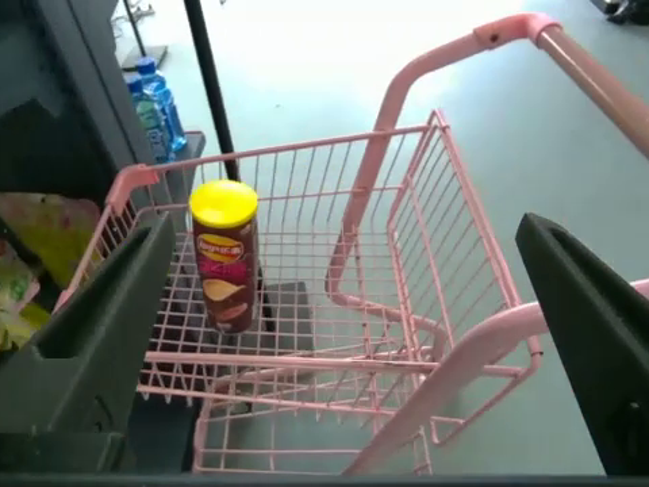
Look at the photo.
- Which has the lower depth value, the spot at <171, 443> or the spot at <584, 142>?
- the spot at <171, 443>
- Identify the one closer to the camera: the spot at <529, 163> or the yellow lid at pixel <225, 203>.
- the yellow lid at pixel <225, 203>
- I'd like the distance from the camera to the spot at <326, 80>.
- 2.16 meters
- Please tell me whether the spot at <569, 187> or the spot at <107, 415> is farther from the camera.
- the spot at <569, 187>
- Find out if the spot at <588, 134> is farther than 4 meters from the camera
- no
